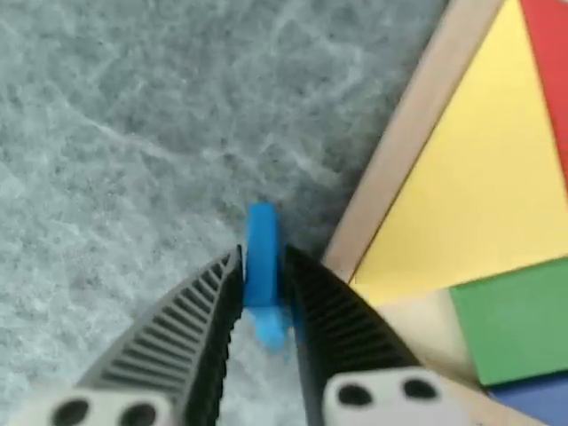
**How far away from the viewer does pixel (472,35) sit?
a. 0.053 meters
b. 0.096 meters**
b. 0.096 meters

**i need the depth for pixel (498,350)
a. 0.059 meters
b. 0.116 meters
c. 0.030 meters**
b. 0.116 meters

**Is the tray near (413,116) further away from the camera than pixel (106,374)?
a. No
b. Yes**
b. Yes

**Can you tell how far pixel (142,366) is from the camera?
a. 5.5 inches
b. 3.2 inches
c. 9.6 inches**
b. 3.2 inches

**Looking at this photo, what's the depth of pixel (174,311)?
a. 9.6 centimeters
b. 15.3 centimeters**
a. 9.6 centimeters

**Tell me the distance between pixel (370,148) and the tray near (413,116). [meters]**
0.015 meters

